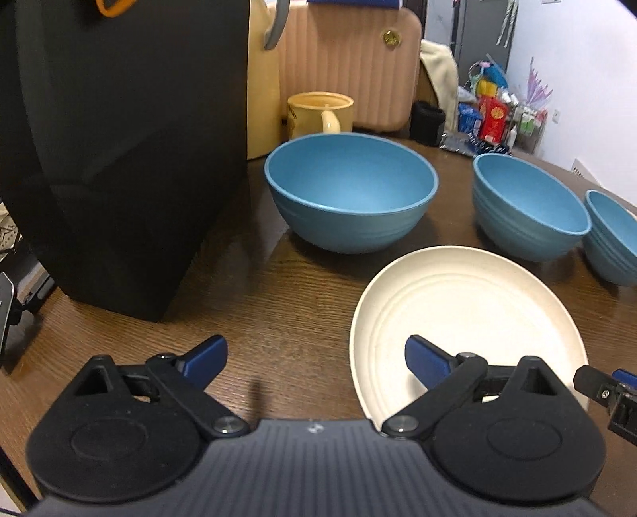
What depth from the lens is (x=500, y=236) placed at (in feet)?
0.813

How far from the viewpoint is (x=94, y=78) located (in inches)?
3.99

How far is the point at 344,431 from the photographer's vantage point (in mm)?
57

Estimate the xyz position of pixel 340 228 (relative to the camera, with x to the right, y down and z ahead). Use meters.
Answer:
(0.016, -0.026, 0.211)

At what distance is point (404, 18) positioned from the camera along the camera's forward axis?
12.67 inches

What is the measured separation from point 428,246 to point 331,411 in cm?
18.7

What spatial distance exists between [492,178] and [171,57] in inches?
13.78

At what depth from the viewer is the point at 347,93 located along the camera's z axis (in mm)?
436

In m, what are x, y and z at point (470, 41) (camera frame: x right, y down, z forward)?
(1.462, -2.146, 1.963)

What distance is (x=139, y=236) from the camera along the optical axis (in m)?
0.181

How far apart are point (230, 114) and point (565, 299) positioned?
413mm

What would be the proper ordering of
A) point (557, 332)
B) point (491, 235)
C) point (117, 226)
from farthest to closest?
point (491, 235)
point (557, 332)
point (117, 226)

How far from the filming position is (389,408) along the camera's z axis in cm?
16.4

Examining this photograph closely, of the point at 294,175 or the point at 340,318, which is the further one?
the point at 294,175

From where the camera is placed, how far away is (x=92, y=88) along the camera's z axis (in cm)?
10.3

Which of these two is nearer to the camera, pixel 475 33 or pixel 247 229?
pixel 247 229

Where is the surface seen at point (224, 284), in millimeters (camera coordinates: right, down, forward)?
(-79, 16, 245)

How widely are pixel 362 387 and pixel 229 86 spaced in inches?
11.74

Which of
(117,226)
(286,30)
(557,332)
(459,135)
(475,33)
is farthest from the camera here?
(475,33)

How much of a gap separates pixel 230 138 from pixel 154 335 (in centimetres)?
22.0

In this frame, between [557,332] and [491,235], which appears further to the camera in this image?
[491,235]

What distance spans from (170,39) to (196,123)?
3.29 inches

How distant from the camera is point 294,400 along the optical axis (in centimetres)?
17.8
